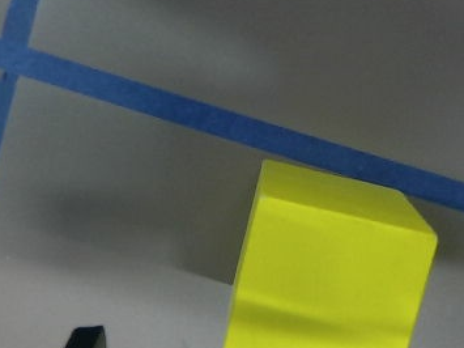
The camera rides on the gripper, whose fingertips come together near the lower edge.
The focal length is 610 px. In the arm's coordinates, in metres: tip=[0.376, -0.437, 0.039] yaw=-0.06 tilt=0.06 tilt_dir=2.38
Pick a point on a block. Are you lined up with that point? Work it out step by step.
Block: pixel (327, 280)
Where the gripper would land: (287, 336)
Error right in the picture: about 0.010 m
Error up in the picture: about 0.017 m
Picture right, in the arm's axes = (cos(yaw), sin(yaw)) = (cos(-0.06), sin(-0.06)) = (0.998, -0.060)
Picture up, in the arm's axes = (-sin(yaw), cos(yaw)) = (0.060, 0.998)
Move = error right * picture right + error up * picture up = 0.010 * (0.998, -0.060) + 0.017 * (0.060, 0.998) = (0.011, 0.016) m
Goal = tip + move = (0.376, -0.437) + (0.011, 0.016) = (0.387, -0.421) m
Length of the move = sqrt(0.011^2 + 0.016^2) = 0.019 m
Lined up (within 0.02 m)? 0.019 < 0.02, so yes
